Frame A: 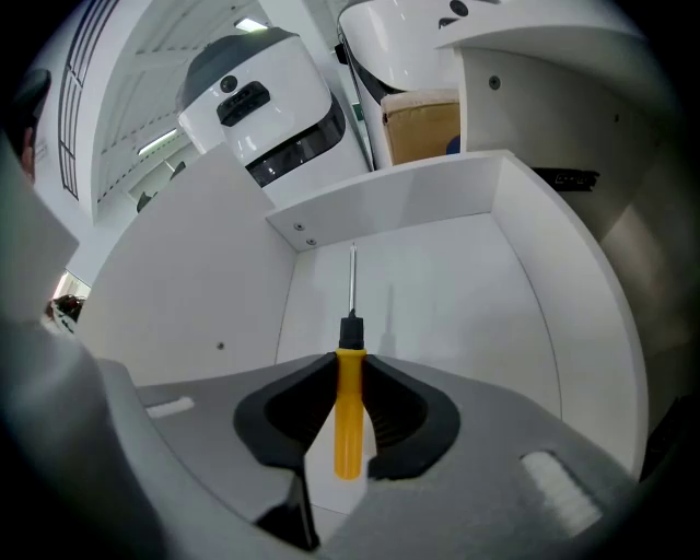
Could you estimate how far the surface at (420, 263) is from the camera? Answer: Approximately 7.0 inches.
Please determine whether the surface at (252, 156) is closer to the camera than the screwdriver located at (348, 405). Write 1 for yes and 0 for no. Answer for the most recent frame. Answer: 0
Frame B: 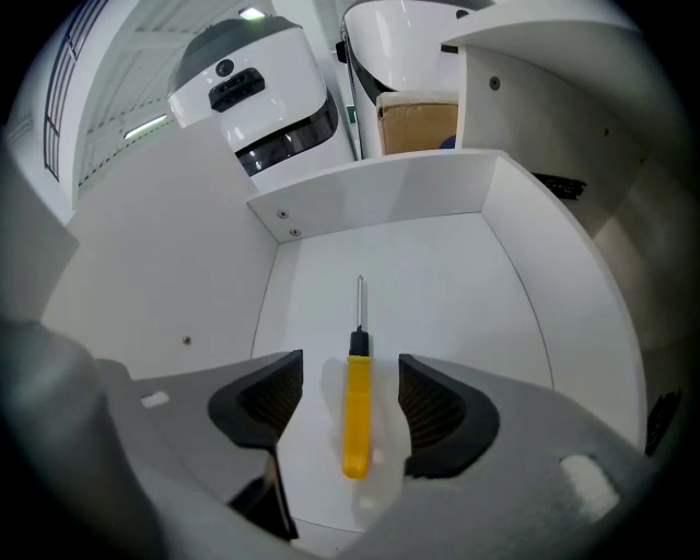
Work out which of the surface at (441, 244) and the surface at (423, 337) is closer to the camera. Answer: Looks like the surface at (423, 337).
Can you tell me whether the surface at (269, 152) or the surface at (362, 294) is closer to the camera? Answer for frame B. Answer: The surface at (362, 294) is closer to the camera.
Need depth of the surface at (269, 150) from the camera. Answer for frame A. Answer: I'd say 16.5 inches.
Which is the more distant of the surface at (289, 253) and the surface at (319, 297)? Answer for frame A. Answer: the surface at (289, 253)
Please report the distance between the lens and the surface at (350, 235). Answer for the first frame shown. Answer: About 8.8 inches from the camera.
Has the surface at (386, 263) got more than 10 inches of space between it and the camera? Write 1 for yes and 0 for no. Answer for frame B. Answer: 0
